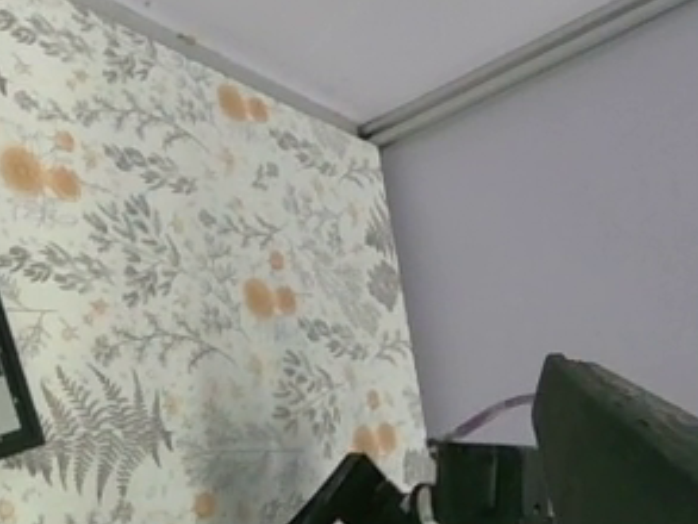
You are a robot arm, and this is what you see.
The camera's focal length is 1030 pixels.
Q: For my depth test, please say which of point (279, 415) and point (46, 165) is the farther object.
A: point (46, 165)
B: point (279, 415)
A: B
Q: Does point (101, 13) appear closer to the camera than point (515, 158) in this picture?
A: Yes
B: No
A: A
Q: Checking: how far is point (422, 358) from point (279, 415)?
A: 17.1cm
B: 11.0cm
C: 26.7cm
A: C
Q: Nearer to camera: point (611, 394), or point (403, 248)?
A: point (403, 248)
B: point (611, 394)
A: B
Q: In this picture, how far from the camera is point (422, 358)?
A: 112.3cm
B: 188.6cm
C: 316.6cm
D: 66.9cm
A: A
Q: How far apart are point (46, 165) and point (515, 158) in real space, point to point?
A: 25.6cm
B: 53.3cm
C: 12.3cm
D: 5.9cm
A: B
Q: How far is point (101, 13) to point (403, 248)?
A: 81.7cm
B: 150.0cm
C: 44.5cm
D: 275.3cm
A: C
